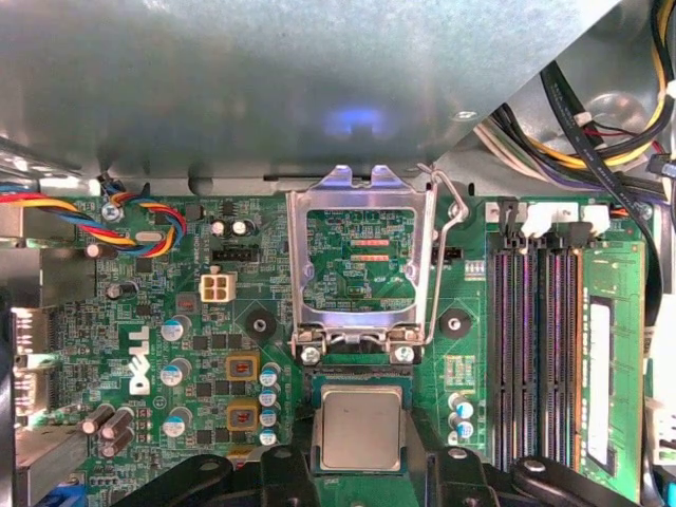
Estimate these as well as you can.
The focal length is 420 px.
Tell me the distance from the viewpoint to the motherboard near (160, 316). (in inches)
6.3
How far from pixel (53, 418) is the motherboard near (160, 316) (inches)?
2.2
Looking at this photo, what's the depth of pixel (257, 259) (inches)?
6.3
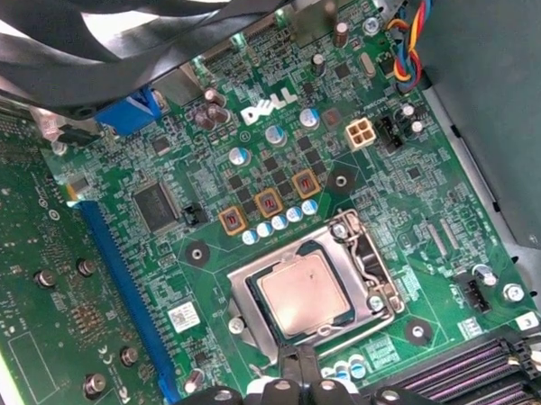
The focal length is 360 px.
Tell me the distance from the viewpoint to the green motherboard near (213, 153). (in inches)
6.7
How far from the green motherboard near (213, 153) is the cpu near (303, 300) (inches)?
3.1
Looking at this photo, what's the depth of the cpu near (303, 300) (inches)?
6.2
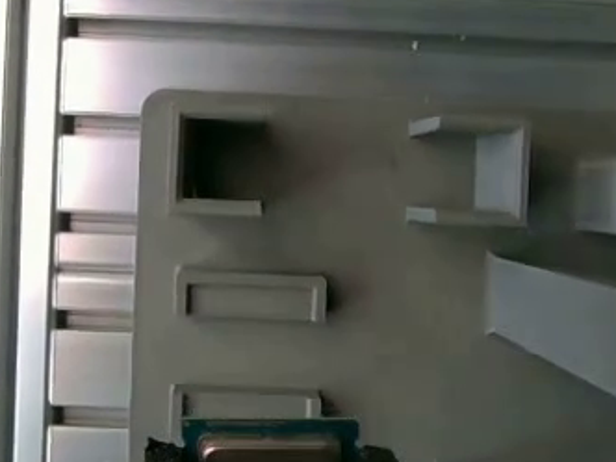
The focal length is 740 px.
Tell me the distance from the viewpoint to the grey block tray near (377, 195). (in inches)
11.8
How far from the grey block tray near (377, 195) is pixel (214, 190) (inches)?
2.6
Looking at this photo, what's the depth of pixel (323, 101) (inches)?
11.6
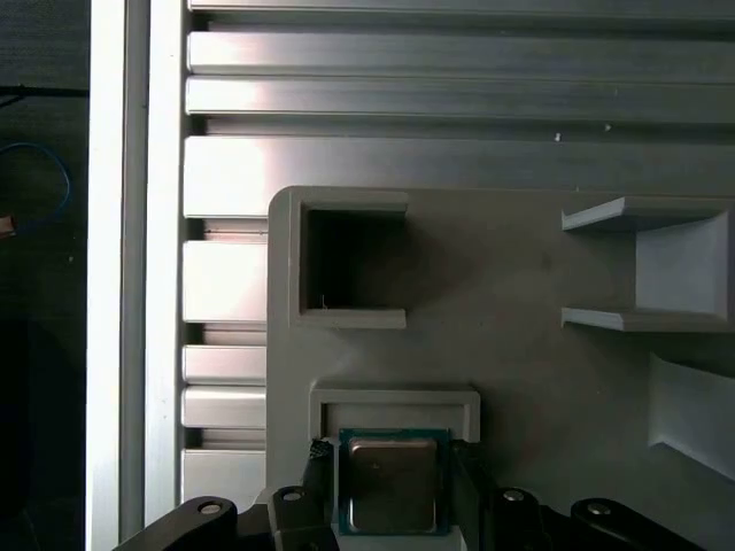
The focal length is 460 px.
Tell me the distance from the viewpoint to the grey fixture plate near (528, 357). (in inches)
6.5
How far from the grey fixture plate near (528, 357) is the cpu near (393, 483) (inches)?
2.6
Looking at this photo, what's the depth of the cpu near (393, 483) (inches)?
6.0
